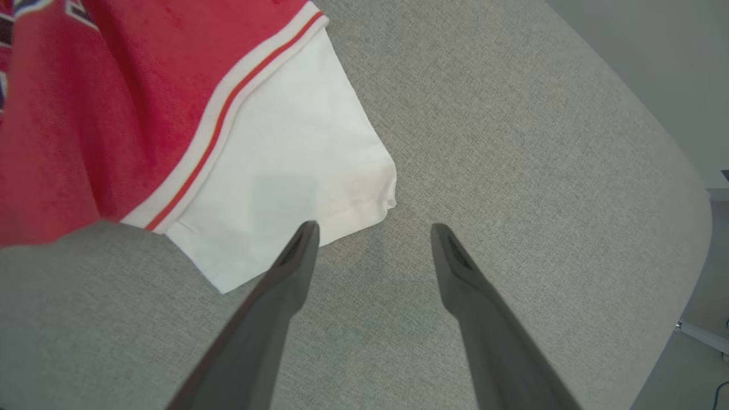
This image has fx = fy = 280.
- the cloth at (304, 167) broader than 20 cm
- No
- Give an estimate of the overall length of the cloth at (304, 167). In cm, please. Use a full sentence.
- The physical length of the cloth at (304, 167) comes to roughly 13.8 cm.
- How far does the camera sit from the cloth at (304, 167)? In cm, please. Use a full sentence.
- The cloth at (304, 167) sits 17.1 cm from the camera.
